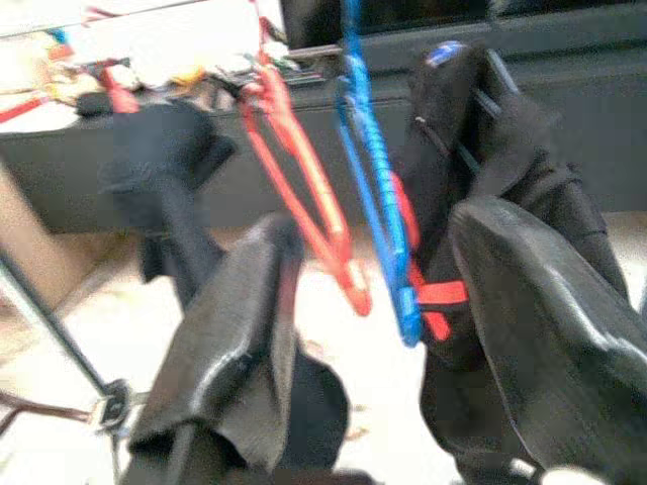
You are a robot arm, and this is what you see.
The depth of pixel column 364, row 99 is twenty-six centimetres.
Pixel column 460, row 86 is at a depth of twenty-eight centimetres.
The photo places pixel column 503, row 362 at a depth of eight centimetres.
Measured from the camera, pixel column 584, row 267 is seven centimetres away.
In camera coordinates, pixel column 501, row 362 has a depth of eight centimetres.
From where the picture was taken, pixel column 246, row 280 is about seven centimetres away.
